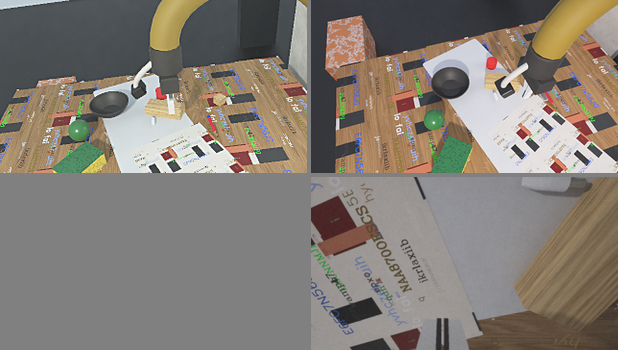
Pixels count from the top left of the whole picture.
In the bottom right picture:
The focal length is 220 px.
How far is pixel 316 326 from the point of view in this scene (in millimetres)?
179

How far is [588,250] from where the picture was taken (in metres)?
0.131

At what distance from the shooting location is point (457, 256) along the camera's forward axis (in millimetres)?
157

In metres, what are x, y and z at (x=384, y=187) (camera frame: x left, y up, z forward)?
(0.050, 0.047, 0.131)

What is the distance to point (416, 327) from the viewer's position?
0.185m

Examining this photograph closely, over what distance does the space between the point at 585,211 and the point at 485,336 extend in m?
0.124

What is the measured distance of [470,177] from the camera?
0.436ft

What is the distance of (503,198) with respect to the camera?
0.460 feet

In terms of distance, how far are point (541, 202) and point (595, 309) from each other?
7.8 centimetres

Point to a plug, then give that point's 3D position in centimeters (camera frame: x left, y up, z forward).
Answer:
(551,181), at (-4.8, 4.6, 12.7)

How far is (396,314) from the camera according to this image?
0.582 feet

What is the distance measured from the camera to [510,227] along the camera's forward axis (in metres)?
0.149

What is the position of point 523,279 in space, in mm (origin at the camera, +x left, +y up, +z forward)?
(-42, -12, 161)

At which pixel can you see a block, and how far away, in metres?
[596, 245], 0.129 metres
